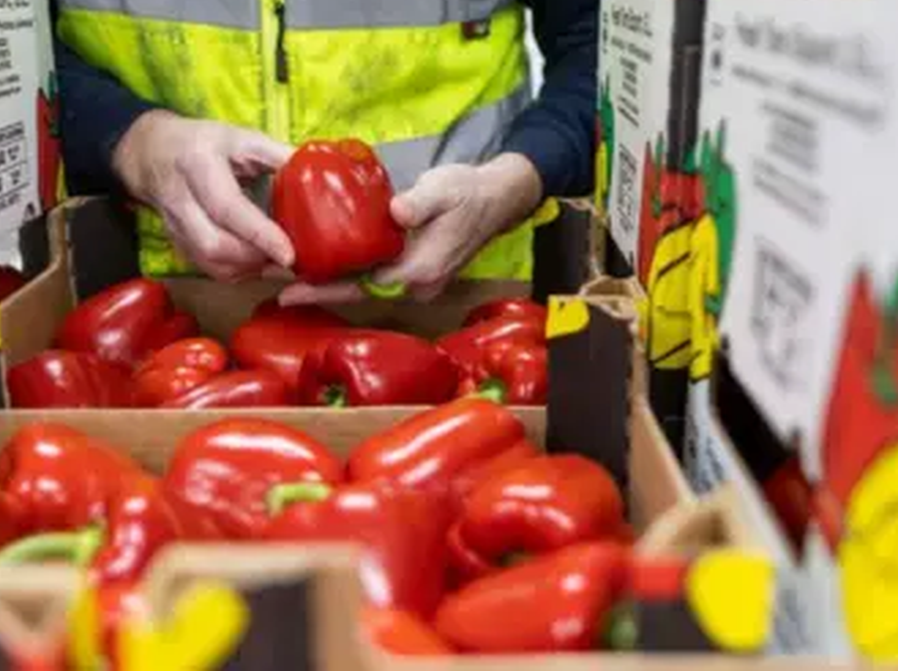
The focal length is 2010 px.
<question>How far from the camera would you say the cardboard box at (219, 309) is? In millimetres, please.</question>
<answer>1081 millimeters.</answer>
